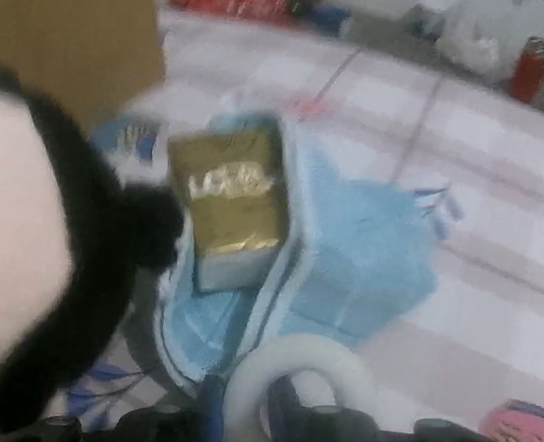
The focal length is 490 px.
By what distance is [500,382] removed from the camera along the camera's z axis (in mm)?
197

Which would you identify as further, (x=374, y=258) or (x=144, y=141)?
(x=144, y=141)

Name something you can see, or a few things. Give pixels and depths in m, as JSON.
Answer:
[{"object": "gold packet", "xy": [232, 205], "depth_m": 0.204}, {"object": "light blue cloth", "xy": [355, 258], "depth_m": 0.194}]

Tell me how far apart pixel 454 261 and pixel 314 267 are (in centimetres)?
9.9

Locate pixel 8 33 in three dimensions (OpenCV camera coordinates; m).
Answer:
(-0.150, -0.115, 0.242)

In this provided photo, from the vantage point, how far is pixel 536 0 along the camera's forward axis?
120.7cm

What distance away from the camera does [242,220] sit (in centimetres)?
19.9

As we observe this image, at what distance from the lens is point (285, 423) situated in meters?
0.093

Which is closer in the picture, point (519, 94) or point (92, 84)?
point (92, 84)

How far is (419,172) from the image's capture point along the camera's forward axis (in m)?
0.295

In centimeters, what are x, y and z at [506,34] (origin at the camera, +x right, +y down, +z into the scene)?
(71.2, -58.7, 129.5)

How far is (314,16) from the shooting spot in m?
1.418

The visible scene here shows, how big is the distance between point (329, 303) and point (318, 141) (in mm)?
144

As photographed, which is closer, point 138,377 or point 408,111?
point 138,377

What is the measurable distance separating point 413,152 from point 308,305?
0.157m

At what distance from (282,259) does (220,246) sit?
0.025 m

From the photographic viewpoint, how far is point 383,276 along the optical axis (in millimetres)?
199

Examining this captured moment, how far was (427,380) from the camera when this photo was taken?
0.652 feet
